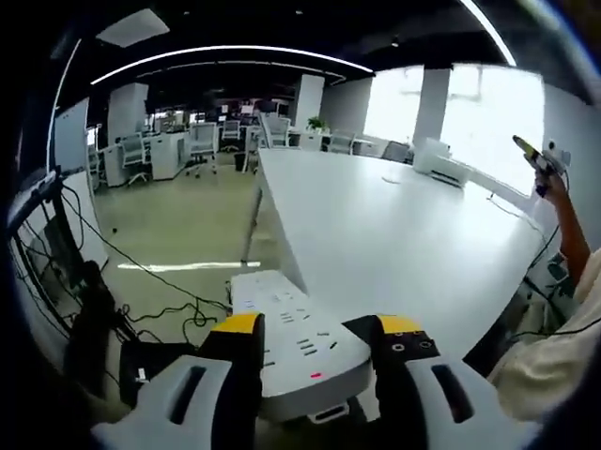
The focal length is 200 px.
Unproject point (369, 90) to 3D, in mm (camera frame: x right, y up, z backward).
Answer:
(1412, 3414, -4050)

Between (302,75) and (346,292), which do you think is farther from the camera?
(302,75)

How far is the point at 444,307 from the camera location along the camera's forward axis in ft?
0.613

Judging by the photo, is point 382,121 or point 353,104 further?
point 353,104

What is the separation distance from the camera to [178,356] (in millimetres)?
566

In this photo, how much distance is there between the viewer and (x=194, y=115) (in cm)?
310.9

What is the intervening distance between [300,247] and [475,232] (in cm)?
48.6

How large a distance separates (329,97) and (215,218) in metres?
6.294

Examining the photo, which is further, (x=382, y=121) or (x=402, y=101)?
(x=382, y=121)

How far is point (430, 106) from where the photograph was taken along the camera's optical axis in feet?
8.297

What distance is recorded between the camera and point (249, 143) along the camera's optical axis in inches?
135.78

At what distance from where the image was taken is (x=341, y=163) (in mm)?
879

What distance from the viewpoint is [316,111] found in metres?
5.274

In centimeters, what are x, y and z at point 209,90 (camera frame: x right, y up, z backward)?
(-311.8, 400.5, -427.6)

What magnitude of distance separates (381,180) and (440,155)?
987 millimetres

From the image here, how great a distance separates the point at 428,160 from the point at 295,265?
1240 millimetres

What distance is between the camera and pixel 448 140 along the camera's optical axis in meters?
2.392

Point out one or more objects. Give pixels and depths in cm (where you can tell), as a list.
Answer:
- white power strip (286, 323)
- long white table (404, 234): 34.1 cm
- black box (141, 361)
